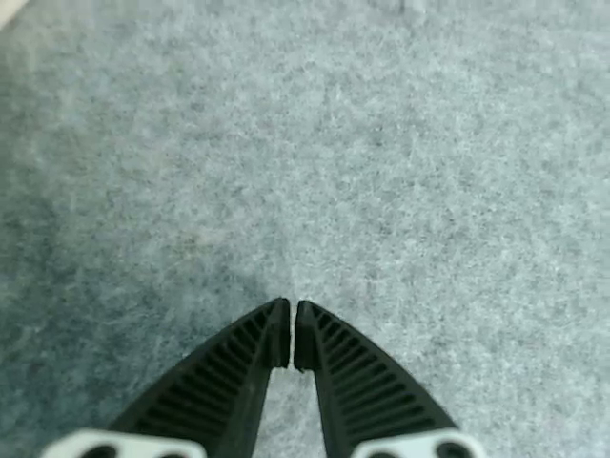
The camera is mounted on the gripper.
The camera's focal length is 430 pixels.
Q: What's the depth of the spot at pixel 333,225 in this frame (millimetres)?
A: ~152 millimetres
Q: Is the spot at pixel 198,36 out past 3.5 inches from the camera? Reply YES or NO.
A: YES
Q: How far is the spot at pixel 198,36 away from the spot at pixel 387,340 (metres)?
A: ~0.128 metres
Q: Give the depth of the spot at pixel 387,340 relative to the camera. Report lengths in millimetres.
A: ~146 millimetres
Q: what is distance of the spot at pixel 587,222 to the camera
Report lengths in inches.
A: ~7.1 inches
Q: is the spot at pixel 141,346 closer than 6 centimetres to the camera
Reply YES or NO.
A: NO
